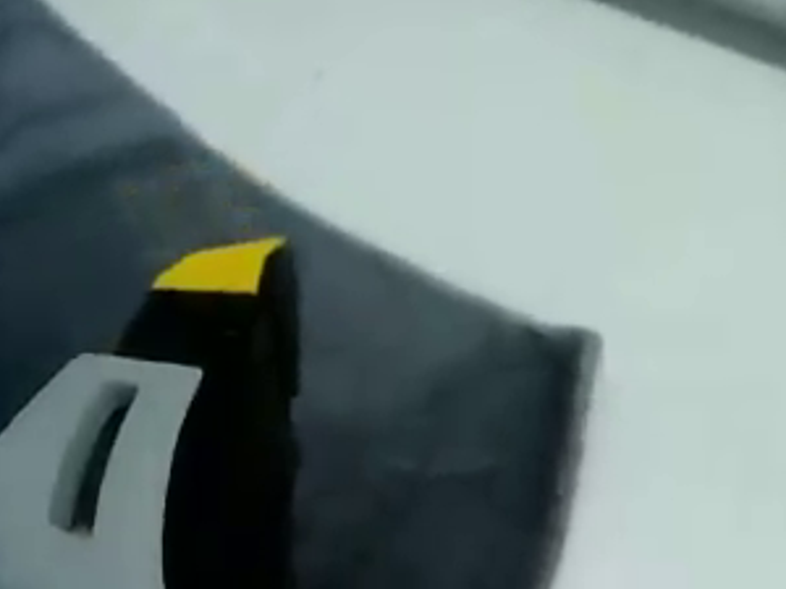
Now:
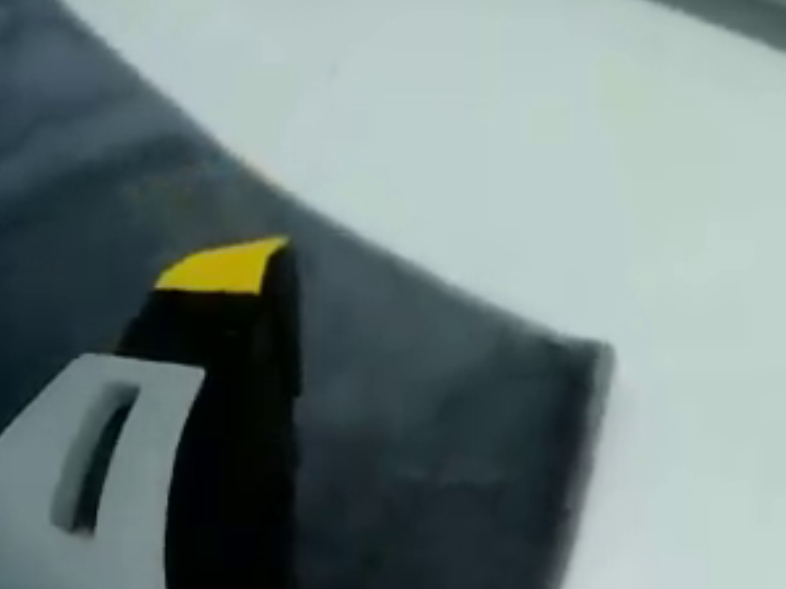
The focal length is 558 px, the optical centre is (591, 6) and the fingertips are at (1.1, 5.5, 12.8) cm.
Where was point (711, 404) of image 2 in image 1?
[697, 394]
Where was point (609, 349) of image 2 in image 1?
[595, 336]
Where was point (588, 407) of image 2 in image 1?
[575, 392]
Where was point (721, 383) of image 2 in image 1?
[707, 374]
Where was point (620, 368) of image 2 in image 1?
[606, 358]
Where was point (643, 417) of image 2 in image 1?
[630, 406]
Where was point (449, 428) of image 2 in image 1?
[438, 418]
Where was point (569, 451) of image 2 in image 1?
[558, 435]
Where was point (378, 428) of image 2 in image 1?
[366, 419]
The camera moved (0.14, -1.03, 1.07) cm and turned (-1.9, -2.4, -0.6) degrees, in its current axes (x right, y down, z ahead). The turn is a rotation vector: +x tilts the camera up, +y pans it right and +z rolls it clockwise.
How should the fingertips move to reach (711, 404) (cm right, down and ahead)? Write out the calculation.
Match in image 1: (697, 394)
Lens distortion: too large to triangulate
Depth: about 22.8 cm
Right of the camera: about 6.1 cm
Down from the camera: about 20.5 cm
Offset = (right, down, depth) - fingertips = (6.1, 20.5, 22.8) - (1.1, 5.5, 12.8) = (5.0, 15.0, 10.0) cm
Between the fingers? no
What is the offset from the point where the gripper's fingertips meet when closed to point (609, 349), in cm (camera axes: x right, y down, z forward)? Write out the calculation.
Match in image 1: (595, 336)
Lens distortion: too large to triangulate
Depth: about 22.0 cm
Right of the camera: about 0.8 cm
Down from the camera: about 15.7 cm
Offset = (right, down, depth) - fingertips = (0.8, 15.7, 22.0) - (1.1, 5.5, 12.8) = (-0.3, 10.2, 9.2) cm
Between the fingers? no
